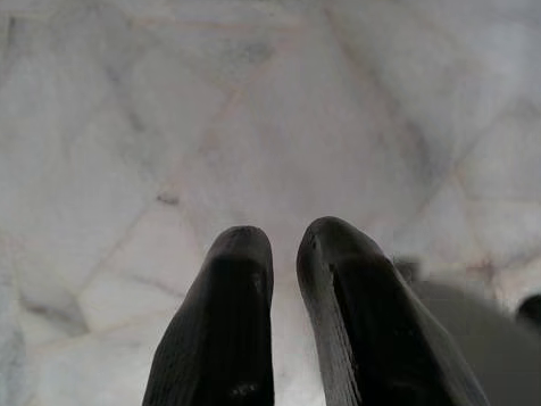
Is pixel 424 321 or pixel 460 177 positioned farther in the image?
pixel 460 177

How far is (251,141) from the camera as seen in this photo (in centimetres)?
67.6

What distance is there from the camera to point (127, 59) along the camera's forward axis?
698 millimetres

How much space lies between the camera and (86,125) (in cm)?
69.8

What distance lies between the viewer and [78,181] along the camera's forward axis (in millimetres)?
695

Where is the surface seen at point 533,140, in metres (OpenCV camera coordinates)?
(0.365, -0.086, 0.649)

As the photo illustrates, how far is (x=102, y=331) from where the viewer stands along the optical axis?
682 mm

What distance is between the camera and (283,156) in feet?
2.20

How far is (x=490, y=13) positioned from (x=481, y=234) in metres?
0.32

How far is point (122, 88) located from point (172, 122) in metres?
0.10

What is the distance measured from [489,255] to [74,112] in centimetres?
64.4

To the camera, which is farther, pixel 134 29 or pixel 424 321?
pixel 134 29

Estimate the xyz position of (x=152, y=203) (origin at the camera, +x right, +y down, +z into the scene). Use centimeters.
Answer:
(-17.5, 0.1, 68.3)

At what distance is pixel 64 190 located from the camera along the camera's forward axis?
2.287ft

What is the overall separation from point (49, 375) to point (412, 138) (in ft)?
2.12

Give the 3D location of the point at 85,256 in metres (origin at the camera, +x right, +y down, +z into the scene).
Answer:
(-0.280, 0.082, 0.689)

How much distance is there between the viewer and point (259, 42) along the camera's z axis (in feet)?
2.24

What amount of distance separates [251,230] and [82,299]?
2.183ft

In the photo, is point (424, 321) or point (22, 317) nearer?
point (424, 321)

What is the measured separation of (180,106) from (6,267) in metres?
0.37

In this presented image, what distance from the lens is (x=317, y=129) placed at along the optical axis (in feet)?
2.20
